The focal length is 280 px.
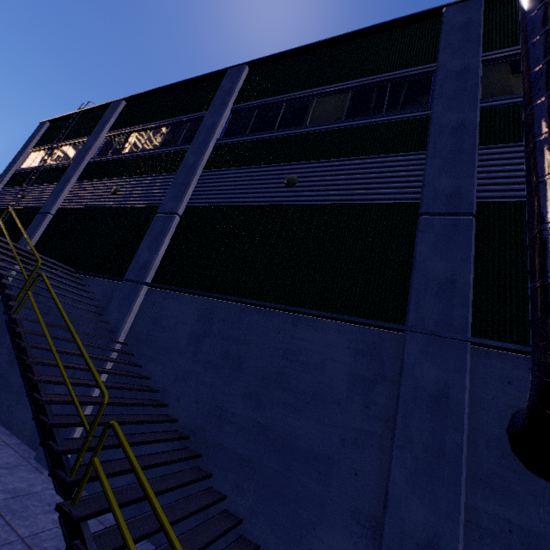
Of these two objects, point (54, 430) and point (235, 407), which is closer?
point (54, 430)

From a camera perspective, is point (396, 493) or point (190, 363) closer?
point (396, 493)

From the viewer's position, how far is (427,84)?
7.66 m

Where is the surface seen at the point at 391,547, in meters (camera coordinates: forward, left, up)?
(3.86, -1.64, -3.83)

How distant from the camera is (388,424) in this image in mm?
4648

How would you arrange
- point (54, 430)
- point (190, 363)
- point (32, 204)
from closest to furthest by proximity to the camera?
1. point (54, 430)
2. point (190, 363)
3. point (32, 204)

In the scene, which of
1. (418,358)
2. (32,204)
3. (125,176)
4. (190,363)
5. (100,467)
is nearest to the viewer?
(100,467)

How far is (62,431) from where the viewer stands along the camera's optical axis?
6930 millimetres

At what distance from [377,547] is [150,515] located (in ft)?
11.0

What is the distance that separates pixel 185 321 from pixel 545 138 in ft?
26.0

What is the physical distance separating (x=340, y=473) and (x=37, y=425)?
15.5 ft

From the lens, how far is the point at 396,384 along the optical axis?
4.84 m

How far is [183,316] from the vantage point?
287 inches

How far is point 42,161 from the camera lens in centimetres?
1658

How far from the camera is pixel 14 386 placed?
8688 millimetres

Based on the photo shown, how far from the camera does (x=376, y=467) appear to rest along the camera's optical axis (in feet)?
14.6

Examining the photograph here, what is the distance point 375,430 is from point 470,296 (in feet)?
9.39

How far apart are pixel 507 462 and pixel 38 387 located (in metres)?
7.13

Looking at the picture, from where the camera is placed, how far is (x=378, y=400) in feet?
15.9

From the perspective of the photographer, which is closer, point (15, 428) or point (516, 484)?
point (516, 484)

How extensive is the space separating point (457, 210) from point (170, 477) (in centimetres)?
728

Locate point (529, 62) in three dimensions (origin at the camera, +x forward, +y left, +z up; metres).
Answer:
(5.12, -4.74, 3.96)

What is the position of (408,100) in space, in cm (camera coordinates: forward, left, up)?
(769, -374, 489)
